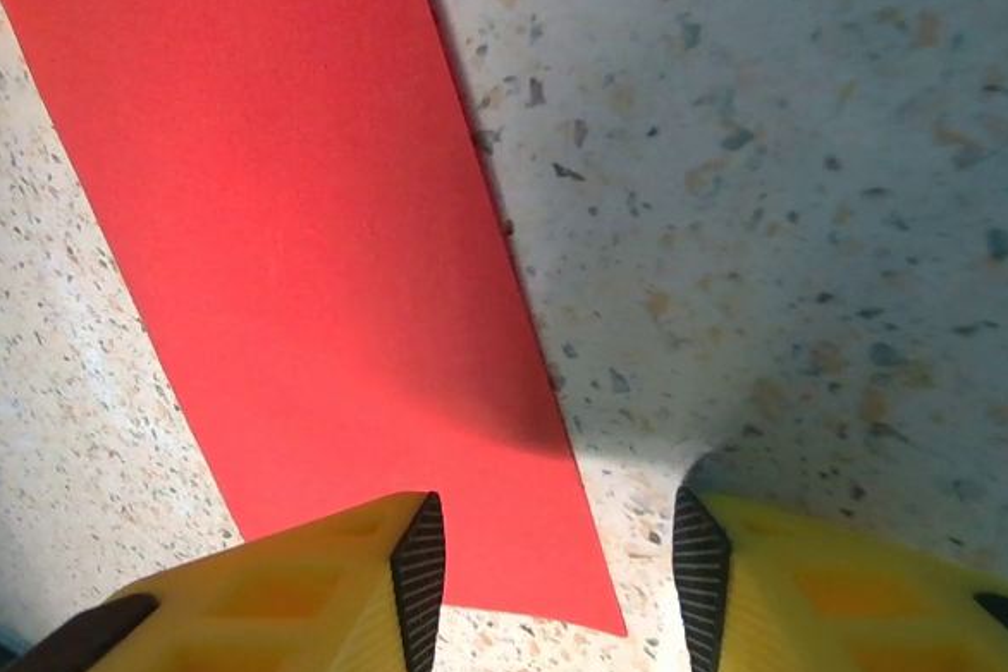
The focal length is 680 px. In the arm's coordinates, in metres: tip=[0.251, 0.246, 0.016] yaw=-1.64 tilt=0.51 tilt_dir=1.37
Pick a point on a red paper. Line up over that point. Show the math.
Red paper: at (221, 11)
Spot straight below the gripper: (589, 485)
Error right in the picture ≈ -0.062 m
Error up in the picture ≈ 0.067 m
Picture right, in the arm's axes = (cos(yaw), sin(yaw)) = (cos(-1.64), sin(-1.64)) = (-0.069, -0.998)
Picture up, in the arm's axes = (-sin(yaw), cos(yaw)) = (0.998, -0.069)
Move = error right × picture right + error up × picture up = -0.062 × (-0.069, -0.998) + 0.067 × (0.998, -0.069) = (0.071, 0.057) m
New position = tip + move = (0.251, 0.246) + (0.071, 0.057) = (0.322, 0.303) m
Length of the move = √(0.071² + 0.057²) = 0.091 m
Already lined up (within 0.02 m)? 0.091 ≥ 0.02, so no
